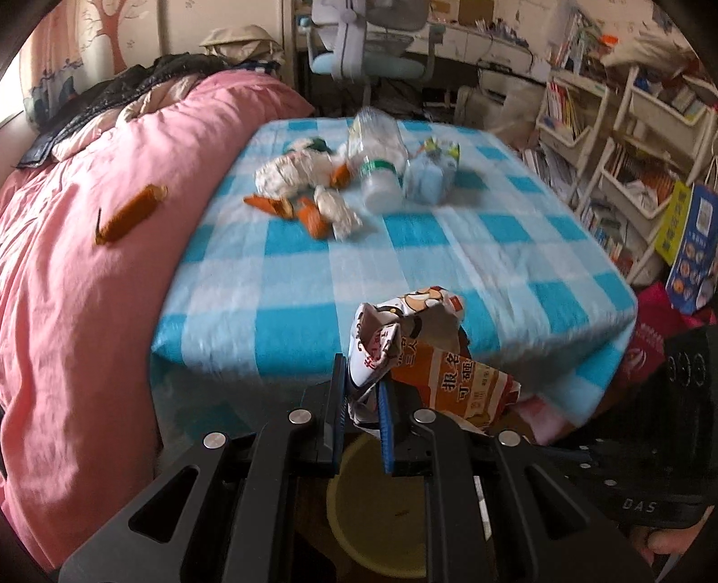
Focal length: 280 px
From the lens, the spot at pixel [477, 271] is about 22.4 centimeters away.
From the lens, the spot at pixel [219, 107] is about 41.2 centimeters away.
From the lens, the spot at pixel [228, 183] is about 30.2 centimeters away.
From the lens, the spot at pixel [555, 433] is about 29.6 centimeters away.
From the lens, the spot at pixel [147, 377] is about 15.5 centimeters away.
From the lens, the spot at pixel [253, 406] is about 21.5 centimeters away.
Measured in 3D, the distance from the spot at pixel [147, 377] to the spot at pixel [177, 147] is 31.2 centimeters.
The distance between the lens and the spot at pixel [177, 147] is 28.8 centimeters.
